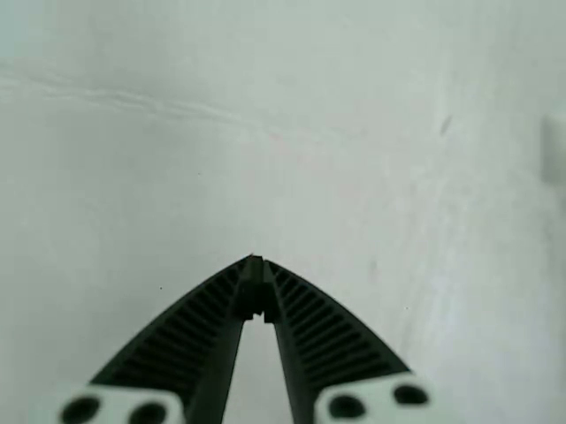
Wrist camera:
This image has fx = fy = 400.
Question: From where this photo was taken, how far away is point x=269, y=26? (Unit: centimeters)
Answer: 24.1 centimetres.

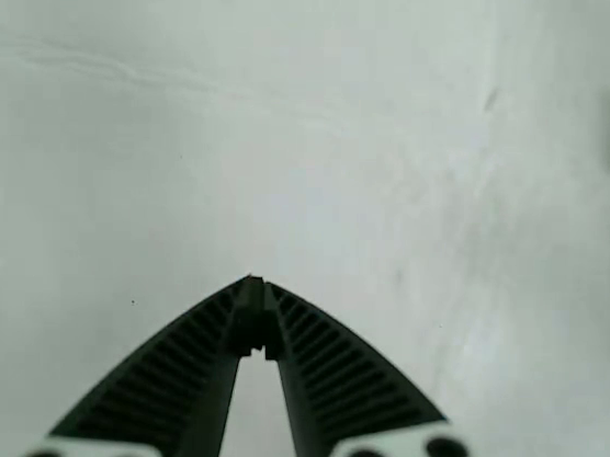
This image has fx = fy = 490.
Question: From where this photo was taken, how far away is point x=419, y=123? (Unit: centimeters)
Answer: 22.8 centimetres.

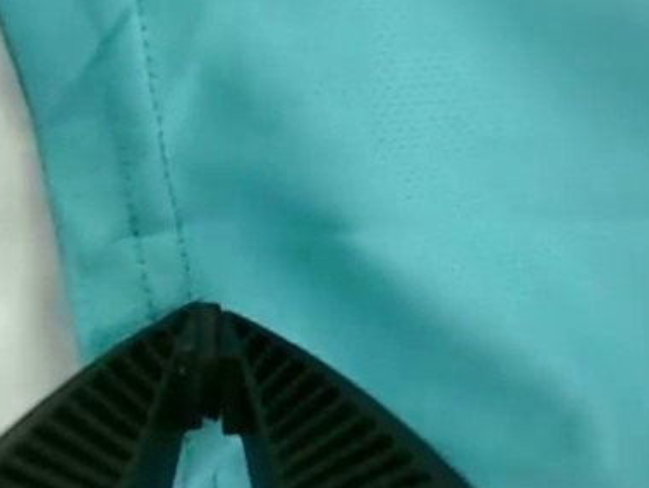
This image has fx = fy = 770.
Question: From where this photo was taken, how far away is point x=321, y=334? (Unit: centimeters)
Answer: 13.6 centimetres.

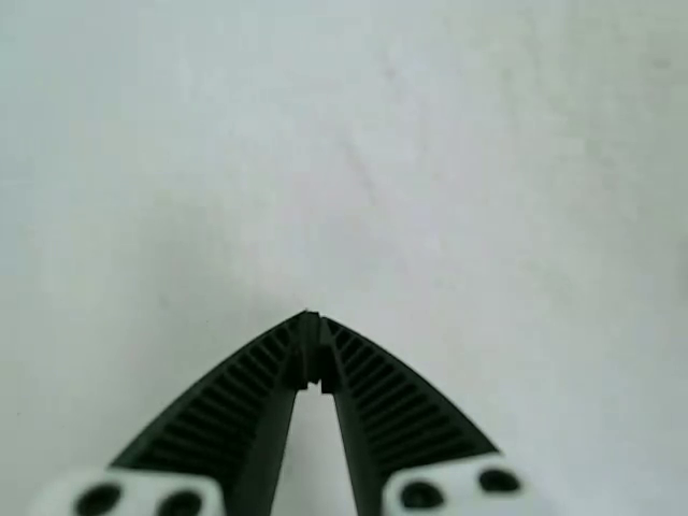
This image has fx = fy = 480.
Question: From where this photo was taken, how far away is point x=239, y=407? (Unit: centimeters)
Answer: 9.5 centimetres.

